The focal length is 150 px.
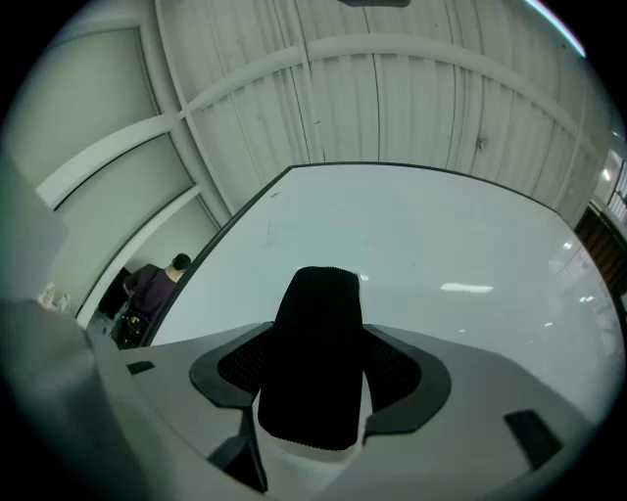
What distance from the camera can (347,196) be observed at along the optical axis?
25.1cm

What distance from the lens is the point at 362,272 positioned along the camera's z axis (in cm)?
14.0

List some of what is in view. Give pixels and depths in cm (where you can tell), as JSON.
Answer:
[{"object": "whiteboard", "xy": [441, 244]}, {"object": "black eraser", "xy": [315, 352], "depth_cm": 7.8}]

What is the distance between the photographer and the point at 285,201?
271 mm

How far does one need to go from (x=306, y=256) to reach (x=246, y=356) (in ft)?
0.38

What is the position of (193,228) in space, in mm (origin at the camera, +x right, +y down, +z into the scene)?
(-1645, -277, 1672)

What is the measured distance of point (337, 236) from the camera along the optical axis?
0.597ft

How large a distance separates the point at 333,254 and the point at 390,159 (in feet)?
5.05

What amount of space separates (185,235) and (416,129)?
9.330 feet

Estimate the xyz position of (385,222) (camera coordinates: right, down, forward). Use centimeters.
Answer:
(9.6, -3.6, 18.8)

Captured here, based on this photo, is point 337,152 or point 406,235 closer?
point 406,235

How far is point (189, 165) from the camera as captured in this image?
136.3 centimetres

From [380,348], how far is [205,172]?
2282 mm

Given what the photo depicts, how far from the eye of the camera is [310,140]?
4.017 feet

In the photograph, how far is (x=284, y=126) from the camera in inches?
46.03

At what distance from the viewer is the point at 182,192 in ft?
4.80

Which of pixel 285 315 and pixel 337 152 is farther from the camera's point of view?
pixel 337 152

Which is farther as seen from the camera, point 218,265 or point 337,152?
point 337,152
